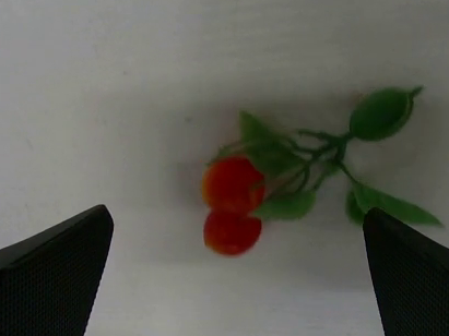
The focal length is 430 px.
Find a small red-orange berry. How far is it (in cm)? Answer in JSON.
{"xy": [231, 234], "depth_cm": 17.1}
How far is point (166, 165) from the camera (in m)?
0.181
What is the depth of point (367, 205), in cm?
17.6
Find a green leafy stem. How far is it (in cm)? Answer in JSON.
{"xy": [294, 167], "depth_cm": 17.1}
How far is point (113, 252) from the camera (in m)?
0.214
